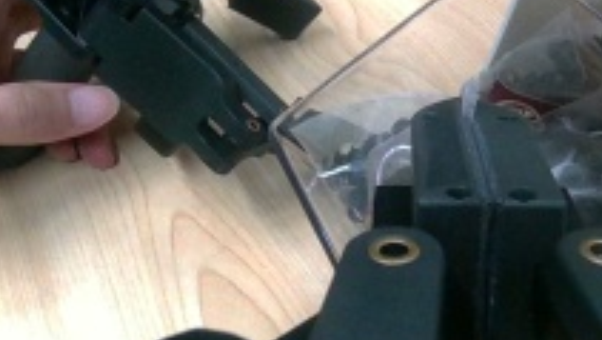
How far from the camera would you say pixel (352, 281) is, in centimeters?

6.9 cm.

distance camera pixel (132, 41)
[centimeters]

19.8 cm.

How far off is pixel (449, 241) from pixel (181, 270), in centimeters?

17.2 cm.

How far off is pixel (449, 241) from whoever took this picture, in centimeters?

8.0 cm.

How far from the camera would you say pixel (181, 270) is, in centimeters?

23.8 cm.

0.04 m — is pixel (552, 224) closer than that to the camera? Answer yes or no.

No.

